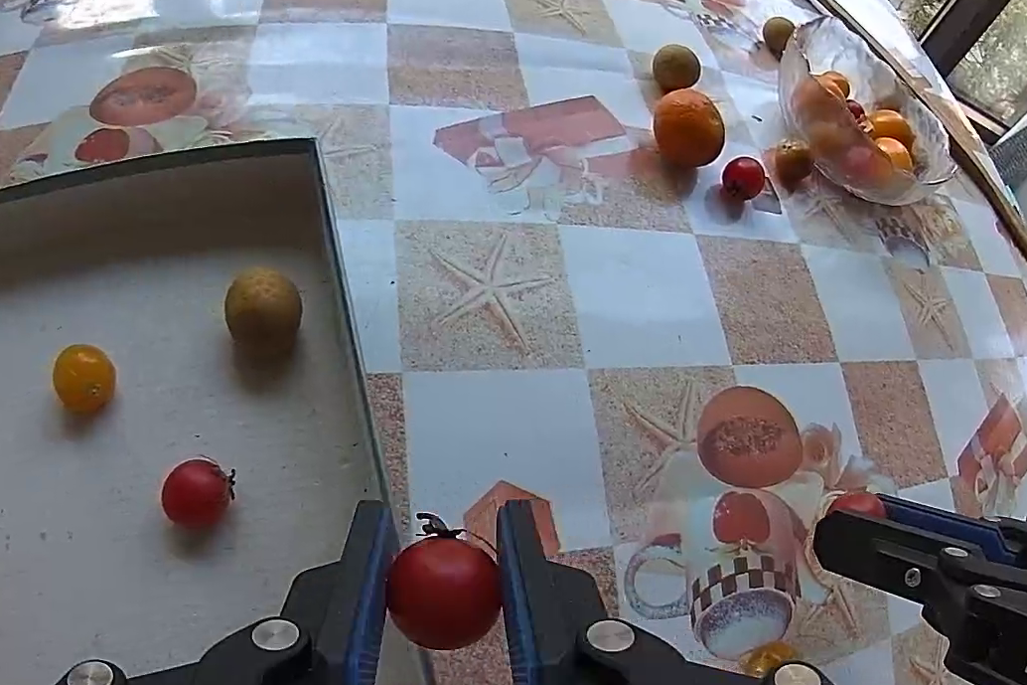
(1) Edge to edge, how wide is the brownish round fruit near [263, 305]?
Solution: 2.4cm
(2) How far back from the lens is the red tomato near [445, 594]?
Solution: 10.6cm
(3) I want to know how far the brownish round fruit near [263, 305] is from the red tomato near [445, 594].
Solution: 11.0cm
